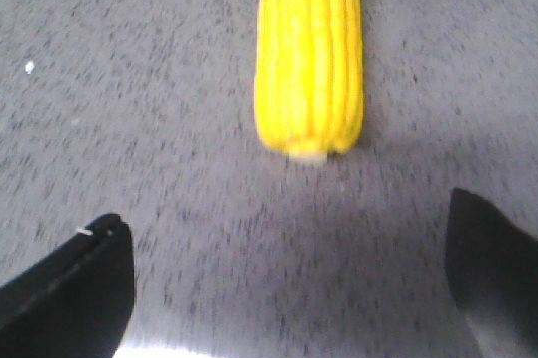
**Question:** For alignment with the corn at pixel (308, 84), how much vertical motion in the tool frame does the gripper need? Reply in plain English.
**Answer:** It's 0.5 cm up.

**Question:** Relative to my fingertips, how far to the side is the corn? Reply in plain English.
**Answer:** 0.7 cm right.

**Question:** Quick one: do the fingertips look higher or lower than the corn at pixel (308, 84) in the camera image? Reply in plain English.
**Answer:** In the camera image, the fingertips appear lower than the corn at pixel (308, 84).

